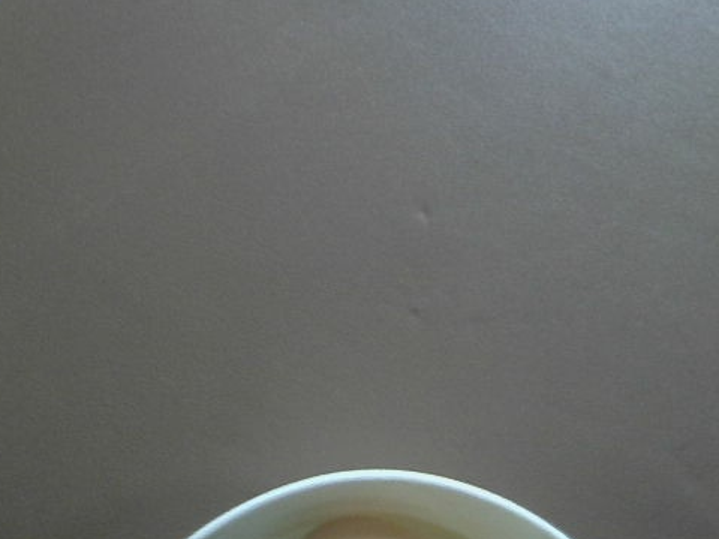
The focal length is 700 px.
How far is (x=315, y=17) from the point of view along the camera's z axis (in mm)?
209

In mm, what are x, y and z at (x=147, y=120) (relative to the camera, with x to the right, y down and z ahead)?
(-60, -42, 194)

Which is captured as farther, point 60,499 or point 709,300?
point 709,300

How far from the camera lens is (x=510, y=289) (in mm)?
194

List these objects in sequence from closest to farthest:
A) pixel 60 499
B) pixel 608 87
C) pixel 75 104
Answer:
pixel 60 499 → pixel 75 104 → pixel 608 87

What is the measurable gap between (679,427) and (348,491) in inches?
3.65

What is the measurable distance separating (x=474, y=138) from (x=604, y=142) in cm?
4.0

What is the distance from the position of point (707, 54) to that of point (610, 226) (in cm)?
7.2

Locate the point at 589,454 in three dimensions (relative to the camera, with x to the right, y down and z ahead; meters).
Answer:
(0.060, 0.048, 0.185)

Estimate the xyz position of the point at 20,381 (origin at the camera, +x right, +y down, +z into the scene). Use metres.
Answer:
(-0.084, 0.028, 0.172)

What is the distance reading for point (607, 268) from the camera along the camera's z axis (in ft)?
0.654

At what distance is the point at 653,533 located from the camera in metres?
0.182

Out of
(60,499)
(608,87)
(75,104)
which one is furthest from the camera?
(608,87)

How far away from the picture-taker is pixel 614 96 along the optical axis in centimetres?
21.5

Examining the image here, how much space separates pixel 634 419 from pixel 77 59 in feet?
0.603

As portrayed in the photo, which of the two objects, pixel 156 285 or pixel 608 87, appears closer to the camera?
pixel 156 285

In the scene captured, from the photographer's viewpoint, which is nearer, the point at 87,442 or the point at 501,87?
the point at 87,442

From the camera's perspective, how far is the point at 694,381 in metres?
0.194

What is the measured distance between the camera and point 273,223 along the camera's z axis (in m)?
0.191

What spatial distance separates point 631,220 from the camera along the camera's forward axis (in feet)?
0.670

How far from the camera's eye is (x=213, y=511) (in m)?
0.171

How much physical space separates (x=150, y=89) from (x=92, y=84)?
0.016 metres
